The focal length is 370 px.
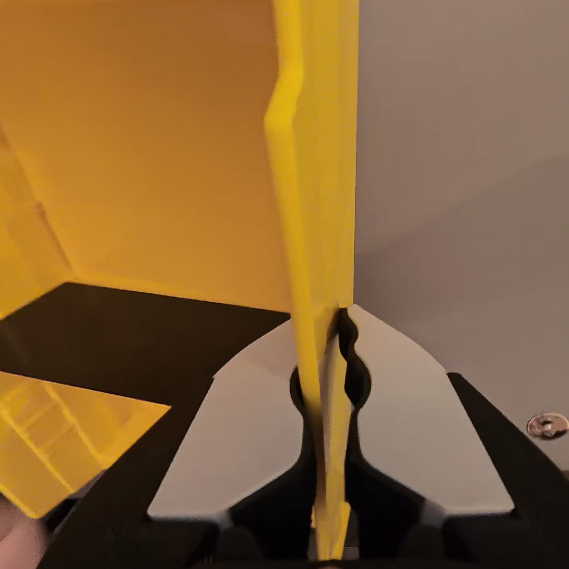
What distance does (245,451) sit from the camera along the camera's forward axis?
0.07 metres

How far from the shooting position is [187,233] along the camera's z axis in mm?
207

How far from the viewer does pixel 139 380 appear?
0.17 metres

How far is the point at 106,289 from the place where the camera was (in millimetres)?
233

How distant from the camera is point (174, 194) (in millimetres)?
199

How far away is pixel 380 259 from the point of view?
0.917 feet

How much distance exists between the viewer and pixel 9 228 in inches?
8.81

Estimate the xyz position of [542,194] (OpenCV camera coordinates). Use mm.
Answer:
(168, -57, 226)

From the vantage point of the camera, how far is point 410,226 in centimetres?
26.3

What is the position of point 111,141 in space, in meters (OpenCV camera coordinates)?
(-0.079, -0.064, 0.198)

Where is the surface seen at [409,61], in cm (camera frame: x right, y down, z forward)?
(7.6, -12.8, 22.7)

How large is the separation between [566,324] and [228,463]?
11.43 inches

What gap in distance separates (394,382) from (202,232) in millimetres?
143

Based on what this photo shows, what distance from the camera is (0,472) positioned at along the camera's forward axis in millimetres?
231
